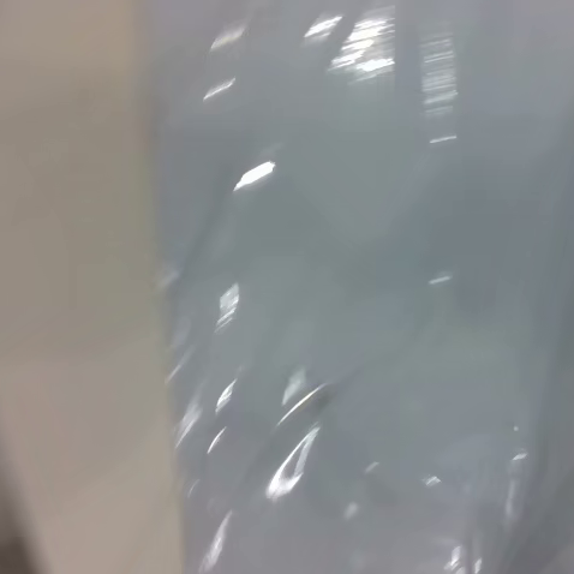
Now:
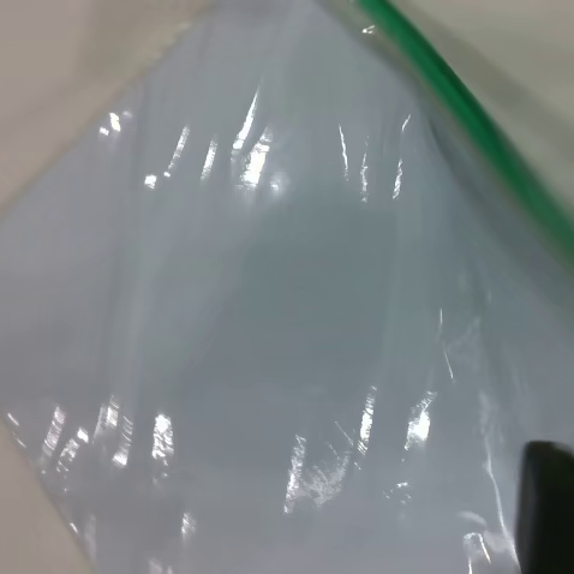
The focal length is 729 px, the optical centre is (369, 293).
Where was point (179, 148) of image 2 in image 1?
out of view
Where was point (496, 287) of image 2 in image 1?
out of view
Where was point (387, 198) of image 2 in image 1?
out of view
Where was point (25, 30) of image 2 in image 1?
out of view
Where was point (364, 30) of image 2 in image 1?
out of view
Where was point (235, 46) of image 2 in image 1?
out of view
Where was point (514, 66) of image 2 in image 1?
out of view
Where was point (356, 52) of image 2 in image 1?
out of view
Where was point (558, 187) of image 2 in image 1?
out of view
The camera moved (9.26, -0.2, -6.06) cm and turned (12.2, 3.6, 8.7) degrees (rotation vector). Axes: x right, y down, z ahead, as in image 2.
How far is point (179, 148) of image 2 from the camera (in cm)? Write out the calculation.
Match in image 1: out of view, so can't triangulate
Estimated depth: about 31.6 cm
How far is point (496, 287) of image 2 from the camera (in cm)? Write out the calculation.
Match in image 1: out of view, so can't triangulate
Estimated depth: about 26.1 cm
